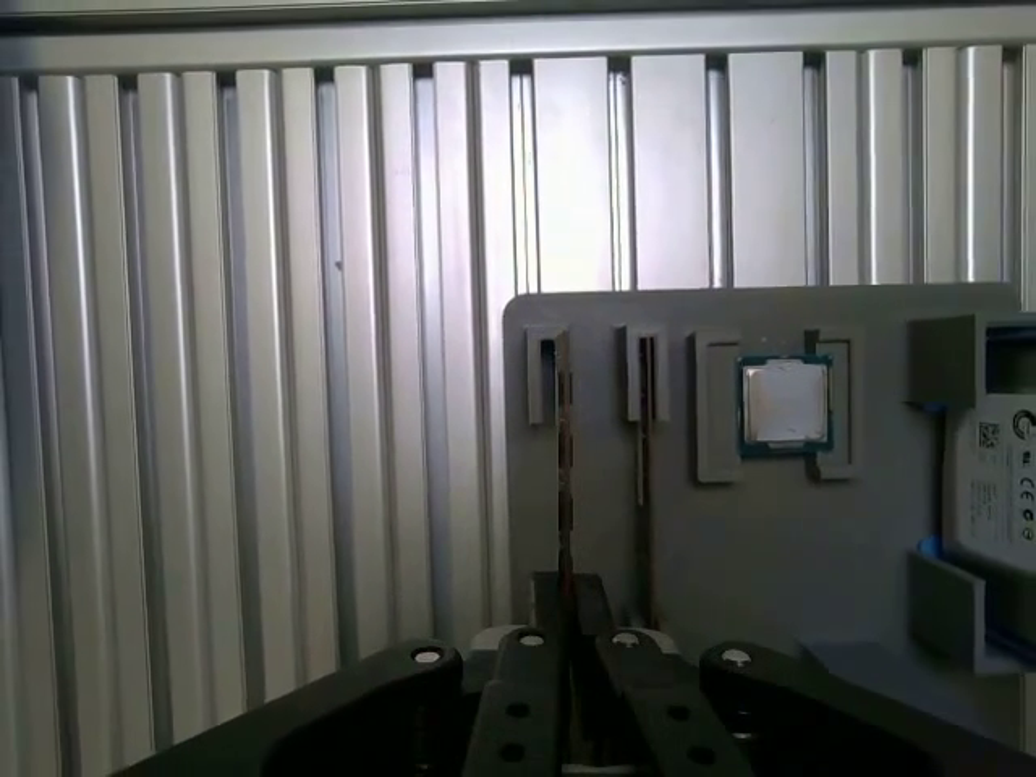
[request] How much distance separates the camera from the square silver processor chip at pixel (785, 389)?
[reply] The square silver processor chip at pixel (785, 389) sits about 9.4 in away.
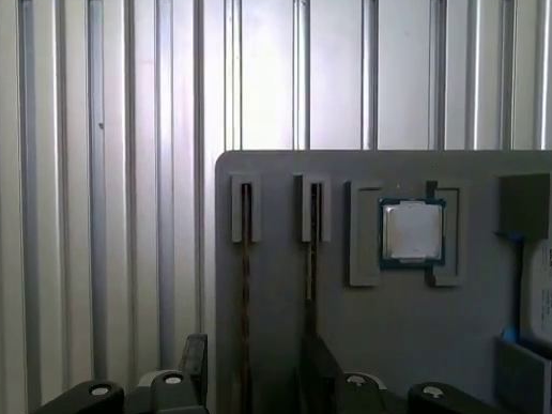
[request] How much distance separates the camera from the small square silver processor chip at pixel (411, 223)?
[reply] The small square silver processor chip at pixel (411, 223) sits about 8.9 in away.
